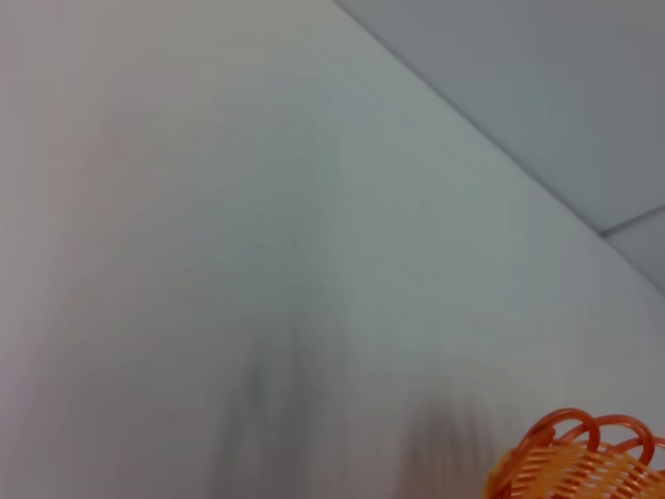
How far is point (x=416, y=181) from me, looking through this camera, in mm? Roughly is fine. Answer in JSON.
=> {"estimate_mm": 341}
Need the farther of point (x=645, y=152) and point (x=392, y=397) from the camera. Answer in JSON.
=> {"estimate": "point (x=645, y=152)"}
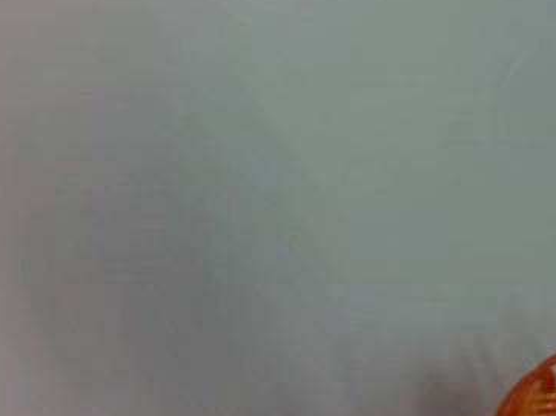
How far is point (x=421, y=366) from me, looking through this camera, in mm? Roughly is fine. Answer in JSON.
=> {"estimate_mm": 300}
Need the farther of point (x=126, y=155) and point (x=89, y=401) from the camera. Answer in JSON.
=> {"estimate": "point (x=126, y=155)"}
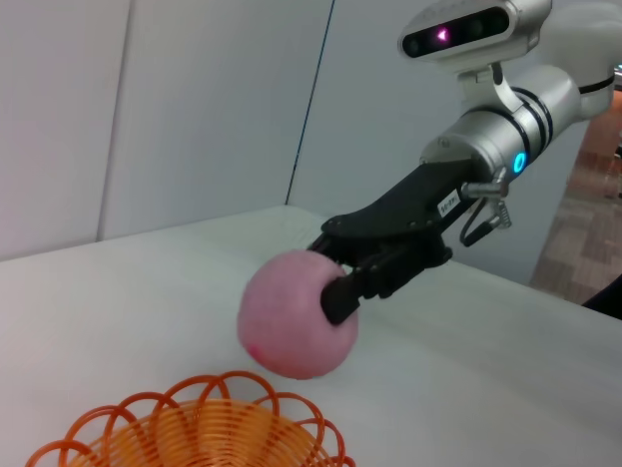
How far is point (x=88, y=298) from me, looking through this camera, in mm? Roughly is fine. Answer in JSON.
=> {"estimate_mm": 482}
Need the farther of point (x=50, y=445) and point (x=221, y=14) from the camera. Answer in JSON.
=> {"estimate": "point (x=221, y=14)"}
